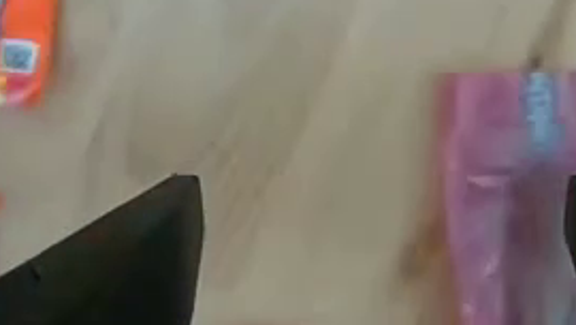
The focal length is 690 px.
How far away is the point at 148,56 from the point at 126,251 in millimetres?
97

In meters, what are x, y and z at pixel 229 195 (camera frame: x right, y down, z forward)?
(-0.015, 0.008, 0.178)

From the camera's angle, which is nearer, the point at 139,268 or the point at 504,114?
the point at 139,268

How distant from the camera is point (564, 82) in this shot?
6.79 inches

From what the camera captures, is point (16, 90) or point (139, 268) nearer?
point (139, 268)

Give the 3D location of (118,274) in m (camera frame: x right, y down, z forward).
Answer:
(-0.019, 0.012, 0.081)

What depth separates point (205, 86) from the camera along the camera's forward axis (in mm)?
174

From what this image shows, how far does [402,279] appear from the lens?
0.182 m

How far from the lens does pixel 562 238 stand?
17.6 cm

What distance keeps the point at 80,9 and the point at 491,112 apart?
106 mm

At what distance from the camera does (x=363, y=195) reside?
17.8cm

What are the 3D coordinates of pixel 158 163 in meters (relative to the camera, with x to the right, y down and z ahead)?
(-0.032, 0.000, 0.176)

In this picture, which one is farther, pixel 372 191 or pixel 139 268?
pixel 372 191

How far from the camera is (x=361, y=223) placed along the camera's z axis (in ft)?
0.589

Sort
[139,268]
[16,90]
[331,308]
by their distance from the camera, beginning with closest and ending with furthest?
[139,268] → [16,90] → [331,308]

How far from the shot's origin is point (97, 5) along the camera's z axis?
0.559ft

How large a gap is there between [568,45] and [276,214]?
87 millimetres

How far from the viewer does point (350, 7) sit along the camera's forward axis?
171 mm

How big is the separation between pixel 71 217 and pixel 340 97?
0.242 feet

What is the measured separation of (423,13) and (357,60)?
21mm

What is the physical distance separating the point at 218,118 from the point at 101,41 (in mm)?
35

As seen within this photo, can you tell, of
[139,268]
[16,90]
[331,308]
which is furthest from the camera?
[331,308]

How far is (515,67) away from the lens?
6.86 inches
